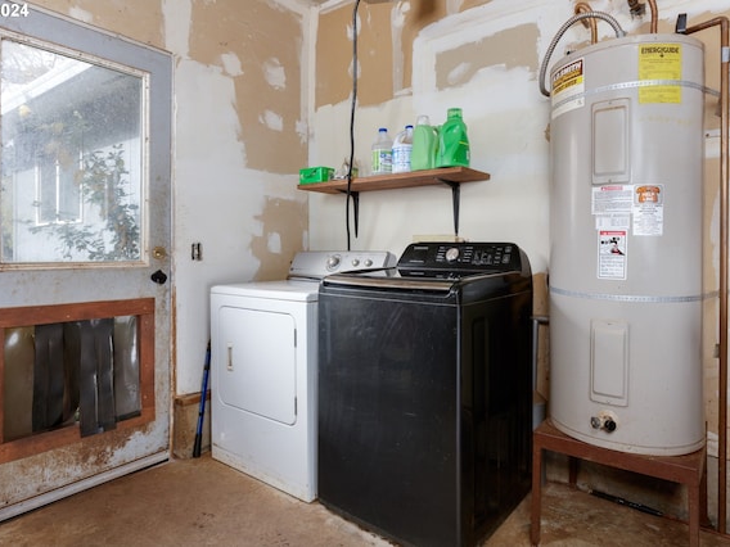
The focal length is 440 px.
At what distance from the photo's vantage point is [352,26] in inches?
104

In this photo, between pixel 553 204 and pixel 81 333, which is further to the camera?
pixel 81 333

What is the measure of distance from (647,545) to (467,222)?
1498 millimetres

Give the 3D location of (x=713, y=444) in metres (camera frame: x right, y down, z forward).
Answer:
(1.33, 0.65, 1.61)

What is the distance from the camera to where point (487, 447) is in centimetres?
152

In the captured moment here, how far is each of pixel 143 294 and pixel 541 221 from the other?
1917 millimetres

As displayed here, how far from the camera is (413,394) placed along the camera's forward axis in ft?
4.90

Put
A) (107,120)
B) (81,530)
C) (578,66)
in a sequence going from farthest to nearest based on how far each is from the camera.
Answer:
(107,120), (81,530), (578,66)

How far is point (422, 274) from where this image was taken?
2.00 meters

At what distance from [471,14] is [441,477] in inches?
83.2

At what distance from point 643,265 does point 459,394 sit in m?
0.70

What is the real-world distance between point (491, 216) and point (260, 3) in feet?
6.04

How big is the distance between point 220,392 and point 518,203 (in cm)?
174

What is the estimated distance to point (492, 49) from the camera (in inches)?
82.4

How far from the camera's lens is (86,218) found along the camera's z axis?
1.97m

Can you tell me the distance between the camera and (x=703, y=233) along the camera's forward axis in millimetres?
1434

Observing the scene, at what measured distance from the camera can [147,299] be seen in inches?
84.8

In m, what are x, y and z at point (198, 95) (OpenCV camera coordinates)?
(-0.86, -0.93, 2.30)

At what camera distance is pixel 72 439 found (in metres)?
1.94

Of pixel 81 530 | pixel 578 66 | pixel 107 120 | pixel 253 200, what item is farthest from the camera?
pixel 253 200

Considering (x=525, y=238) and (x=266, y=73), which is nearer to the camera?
(x=525, y=238)

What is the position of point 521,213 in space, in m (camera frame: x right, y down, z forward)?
(0.74, -0.28, 2.03)

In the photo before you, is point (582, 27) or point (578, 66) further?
point (582, 27)
